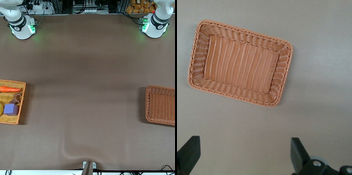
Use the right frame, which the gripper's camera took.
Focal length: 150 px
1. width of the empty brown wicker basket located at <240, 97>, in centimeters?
About 24.4 centimeters across.
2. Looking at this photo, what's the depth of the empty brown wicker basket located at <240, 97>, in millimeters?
I'd say 568 millimeters.
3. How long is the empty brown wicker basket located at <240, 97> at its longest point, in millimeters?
345 millimeters.
